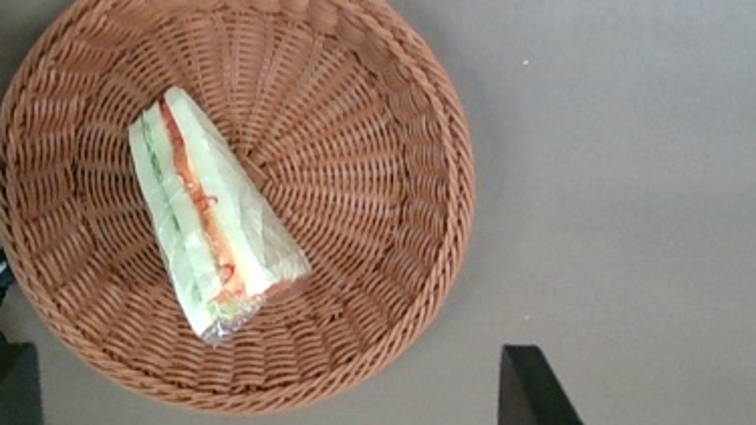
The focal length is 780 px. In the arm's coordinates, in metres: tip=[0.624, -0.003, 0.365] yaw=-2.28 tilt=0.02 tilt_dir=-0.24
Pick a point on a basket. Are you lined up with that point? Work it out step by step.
Basket: pixel (335, 105)
Going straight down, the gripper lands at: (317, 110)
Offset right in the image ≈ 0.012 m
Offset up in the image ≈ 0.003 m
Image right, in the arm's axes = (cos(yaw), sin(yaw)) = (cos(-2.28), sin(-2.28)) = (-0.651, -0.759)
Image up, in the arm's axes = (-sin(yaw), cos(yaw)) = (0.759, -0.651)
Move = offset right · image right + offset up · image up = 0.012 · (-0.651, -0.759) + 0.003 · (0.759, -0.651) = (-0.006, -0.011) m
New position = tip + move = (0.624, -0.003) + (-0.006, -0.011) = (0.618, -0.014) m
Length of the move = √((-0.006)² + (-0.011)²) = 0.013 m
Lined up (within 0.02 m)? 0.013 < 0.02, so yes
